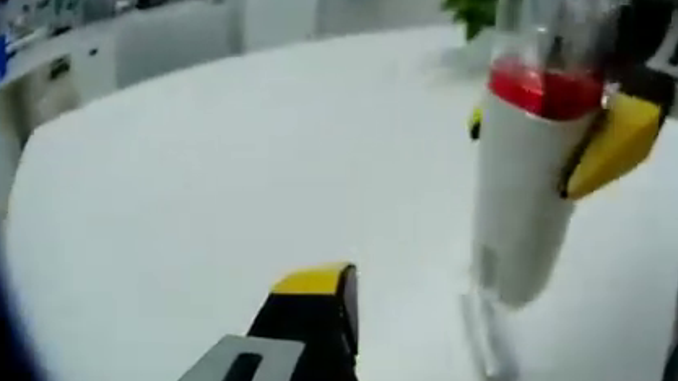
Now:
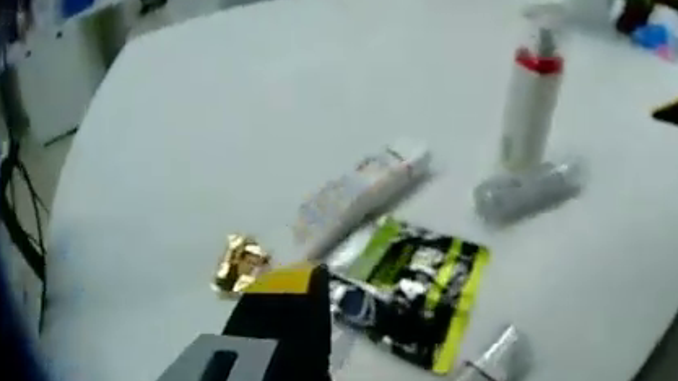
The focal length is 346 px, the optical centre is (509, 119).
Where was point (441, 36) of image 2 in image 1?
[335, 112]
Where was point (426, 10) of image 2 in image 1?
[319, 77]
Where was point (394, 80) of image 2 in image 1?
[287, 184]
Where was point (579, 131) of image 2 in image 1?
hidden
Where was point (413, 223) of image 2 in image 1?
out of view
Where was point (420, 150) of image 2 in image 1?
hidden
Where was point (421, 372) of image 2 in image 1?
out of view
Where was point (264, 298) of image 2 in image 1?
on the gripper
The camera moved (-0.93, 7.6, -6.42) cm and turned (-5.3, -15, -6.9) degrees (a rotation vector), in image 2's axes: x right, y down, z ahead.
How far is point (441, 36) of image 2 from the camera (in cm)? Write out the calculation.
In image 1: (335, 112)
Lens distortion: too large to triangulate
Estimated depth ≈ 70.2 cm
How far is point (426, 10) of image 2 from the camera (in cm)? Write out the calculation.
In image 1: (319, 77)
Lens distortion: too large to triangulate
Estimated depth ≈ 86.6 cm
